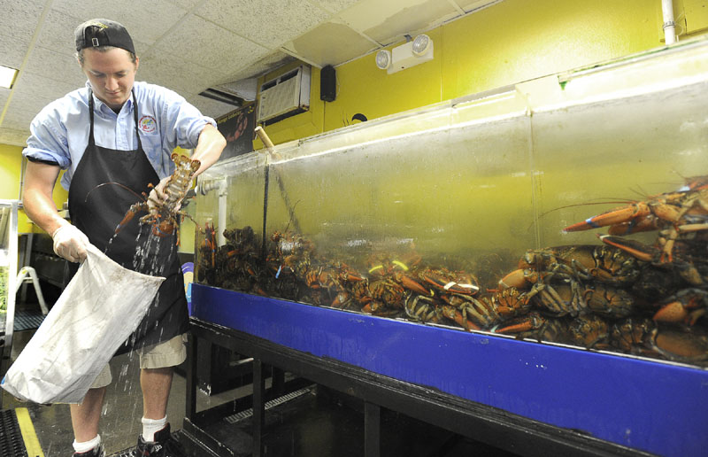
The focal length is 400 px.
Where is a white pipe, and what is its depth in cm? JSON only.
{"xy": [221, 215], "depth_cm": 178.5}
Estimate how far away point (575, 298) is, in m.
0.882
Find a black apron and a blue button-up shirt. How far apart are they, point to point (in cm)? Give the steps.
Black apron: at (132, 234), depth ≈ 138.2 cm
Blue button-up shirt: at (114, 127), depth ≈ 140.9 cm
Difference across the image ≈ 37.9 cm
Depth difference = 140.9 - 138.2 = 2.7 cm
Distance = √(difference across the image² + depth difference²) = √(37.9² + 2.7²) = 38.0 cm
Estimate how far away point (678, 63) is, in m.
0.840
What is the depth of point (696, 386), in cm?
72.7
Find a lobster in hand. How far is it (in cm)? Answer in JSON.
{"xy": [166, 205], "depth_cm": 128.5}
